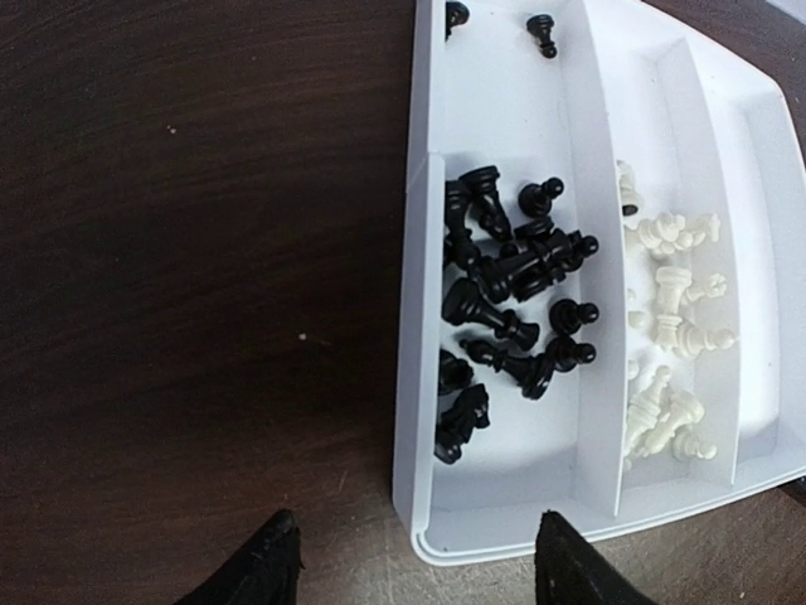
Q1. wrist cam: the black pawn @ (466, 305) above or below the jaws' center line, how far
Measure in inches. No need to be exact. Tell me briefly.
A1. That's 1 inch up, gripper frame.

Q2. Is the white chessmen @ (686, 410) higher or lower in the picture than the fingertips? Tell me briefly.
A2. The white chessmen @ (686, 410) is higher in the picture.

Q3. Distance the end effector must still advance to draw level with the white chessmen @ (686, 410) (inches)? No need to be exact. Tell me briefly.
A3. About 3 inches along the axis.

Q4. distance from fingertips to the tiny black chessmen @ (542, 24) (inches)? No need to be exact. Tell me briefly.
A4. Estimated at 9 inches.

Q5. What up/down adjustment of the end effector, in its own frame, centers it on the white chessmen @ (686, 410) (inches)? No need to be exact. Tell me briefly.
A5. It's 1 inch down in the gripper's frame.

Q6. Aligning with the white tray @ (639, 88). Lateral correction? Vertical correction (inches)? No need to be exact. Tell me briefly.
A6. Approximately 5 inches to the right and 5 inches up.

